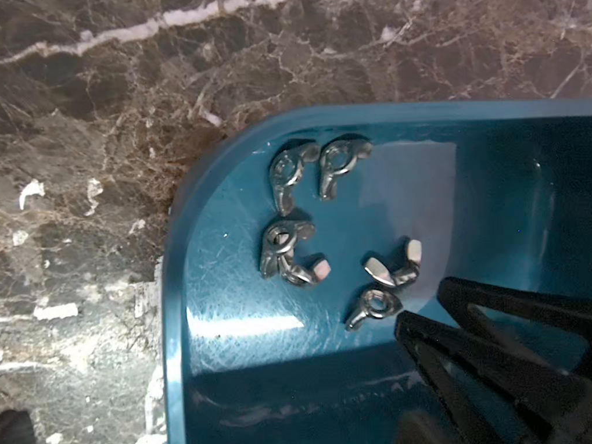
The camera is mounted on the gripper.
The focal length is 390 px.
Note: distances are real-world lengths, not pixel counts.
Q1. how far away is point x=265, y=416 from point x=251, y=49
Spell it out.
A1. seven inches

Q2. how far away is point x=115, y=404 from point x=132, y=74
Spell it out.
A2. six inches

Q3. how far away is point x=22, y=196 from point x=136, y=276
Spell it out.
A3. two inches

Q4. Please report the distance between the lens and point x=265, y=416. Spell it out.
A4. eight inches

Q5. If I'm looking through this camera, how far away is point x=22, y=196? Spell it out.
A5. five inches

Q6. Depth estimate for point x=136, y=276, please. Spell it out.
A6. seven inches

